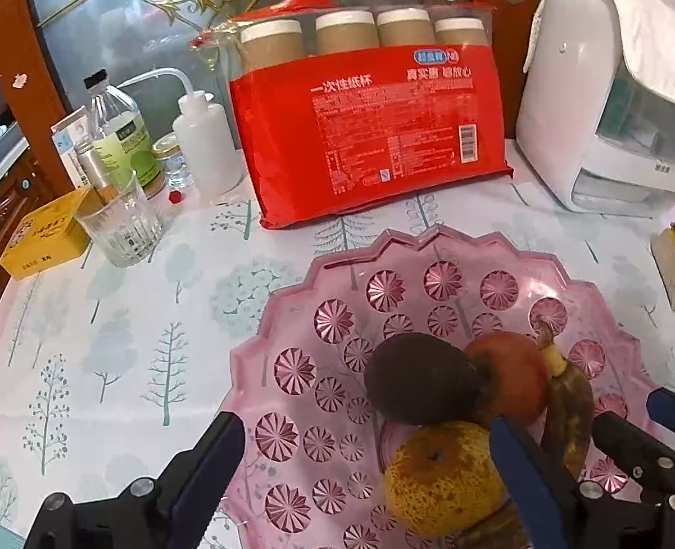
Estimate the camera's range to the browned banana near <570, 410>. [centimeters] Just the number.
15.5
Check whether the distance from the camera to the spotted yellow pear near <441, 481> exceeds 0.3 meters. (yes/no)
No
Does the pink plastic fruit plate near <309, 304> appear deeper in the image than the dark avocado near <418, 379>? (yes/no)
Yes
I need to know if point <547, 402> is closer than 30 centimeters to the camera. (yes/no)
Yes
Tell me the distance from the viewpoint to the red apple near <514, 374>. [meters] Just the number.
0.175
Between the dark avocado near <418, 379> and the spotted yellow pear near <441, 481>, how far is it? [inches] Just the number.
2.2
